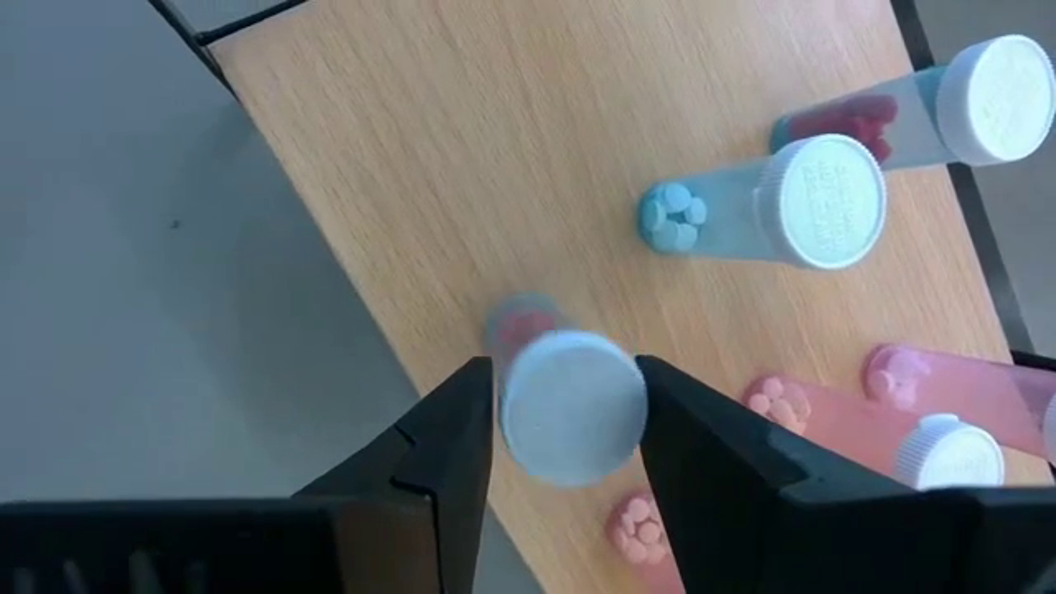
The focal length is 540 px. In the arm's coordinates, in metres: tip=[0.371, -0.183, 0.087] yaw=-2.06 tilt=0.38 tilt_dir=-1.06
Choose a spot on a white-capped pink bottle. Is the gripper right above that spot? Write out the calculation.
White-capped pink bottle: at (568, 405)
Spot straight below the gripper: (577, 387)
Error right in the image ≈ -0.008 m
Error up in the image ≈ 0.002 m
Image right, in the arm's axes = (cos(yaw), sin(yaw)) = (cos(-2.06), sin(-2.06)) = (-0.470, -0.883)
Image up, in the arm's axes = (-sin(yaw), cos(yaw)) = (0.883, -0.470)
Move = error right · image right + error up · image up = -0.008 · (-0.470, -0.883) + 0.002 · (0.883, -0.470) = (0.006, 0.006) m
Goal = tip + move = (0.371, -0.183) + (0.006, 0.006) = (0.377, -0.177) m
Distance to move = √(0.006² + 0.006²) = 0.008 m
Lined up (within 0.02 m)? 0.008 < 0.02, so yes
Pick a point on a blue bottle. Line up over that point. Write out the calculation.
Blue bottle: at (776, 208)
Spot straight below the gripper: (577, 387)
Error right in the image ≈ 0.034 m
Error up in the image ≈ 0.035 m
Image right, in the arm's axes = (cos(yaw), sin(yaw)) = (cos(-2.06), sin(-2.06)) = (-0.470, -0.883)
Image up, in the arm's axes = (-sin(yaw), cos(yaw)) = (0.883, -0.470)
Move = error right · image right + error up · image up = 0.034 · (-0.470, -0.883) + 0.035 · (0.883, -0.470) = (0.015, -0.046) m
Goal = tip + move = (0.371, -0.183) + (0.015, -0.046) = (0.386, -0.229) m
Distance to move = √(0.015² + (-0.046)²) = 0.048 m
Lined up before the move (within 0.02 m)? 0.048 ≥ 0.02, so no
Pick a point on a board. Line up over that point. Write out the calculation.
Board: at (413, 197)
Spot straight below the gripper: (577, 387)
Error right in the image ≈ -0.032 m
Error up in the image ≈ 0.044 m
Image right, in the arm's axes = (cos(yaw), sin(yaw)) = (cos(-2.06), sin(-2.06)) = (-0.470, -0.883)
Image up, in the arm's axes = (-sin(yaw), cos(yaw)) = (0.883, -0.470)
Move = error right · image right + error up · image up = -0.032 · (-0.470, -0.883) + 0.044 · (0.883, -0.470) = (0.054, 0.008) m
Goal = tip + move = (0.371, -0.183) + (0.054, 0.008) = (0.425, -0.175) m
Distance to move = √(0.054² + 0.008²) = 0.055 m
Lined up before the move (within 0.02 m)? 0.055 ≥ 0.02, so no
